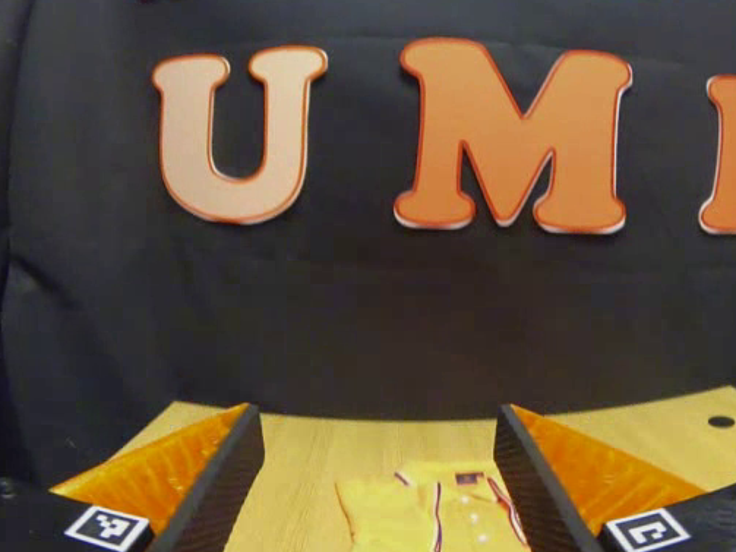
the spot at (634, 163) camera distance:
66 cm.
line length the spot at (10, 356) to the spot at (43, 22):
75 cm.
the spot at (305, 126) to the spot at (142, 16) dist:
40 cm.
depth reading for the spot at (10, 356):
71 cm.
